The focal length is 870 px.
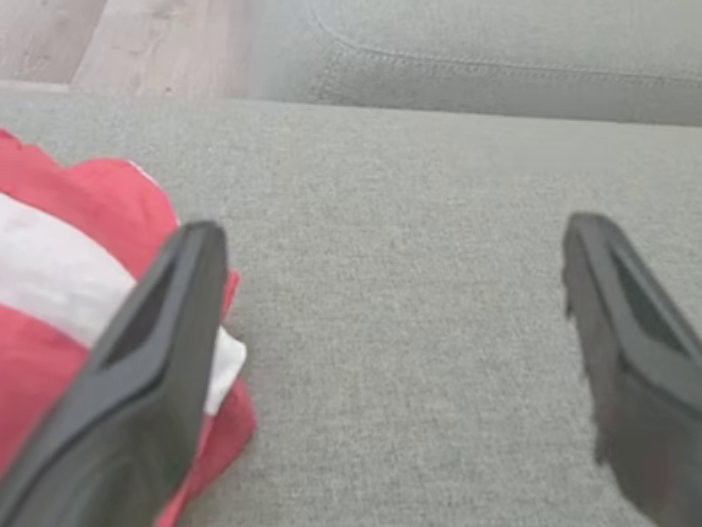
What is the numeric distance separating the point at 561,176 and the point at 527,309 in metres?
0.122

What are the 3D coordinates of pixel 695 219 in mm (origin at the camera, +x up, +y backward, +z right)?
(21, -396, 161)

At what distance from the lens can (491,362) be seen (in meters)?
0.300

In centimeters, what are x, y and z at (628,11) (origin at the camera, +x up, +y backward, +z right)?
(22.4, -74.3, 24.8)

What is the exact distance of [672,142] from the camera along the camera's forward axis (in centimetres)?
48.7

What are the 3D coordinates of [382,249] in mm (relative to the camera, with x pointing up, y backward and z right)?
(6, -348, 13)

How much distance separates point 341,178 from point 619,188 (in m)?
0.137

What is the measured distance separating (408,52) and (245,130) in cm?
27.4

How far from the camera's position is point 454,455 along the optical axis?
0.267 meters

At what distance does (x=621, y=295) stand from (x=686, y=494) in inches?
0.91

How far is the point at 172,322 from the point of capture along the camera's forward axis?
8.8 centimetres

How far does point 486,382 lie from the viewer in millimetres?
292

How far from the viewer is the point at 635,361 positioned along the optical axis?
0.080 meters

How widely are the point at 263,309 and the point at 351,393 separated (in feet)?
0.161

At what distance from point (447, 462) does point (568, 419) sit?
1.81 inches

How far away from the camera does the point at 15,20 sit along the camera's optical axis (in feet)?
4.774

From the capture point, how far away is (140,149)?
40.5cm

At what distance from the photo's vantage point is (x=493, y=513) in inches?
9.95
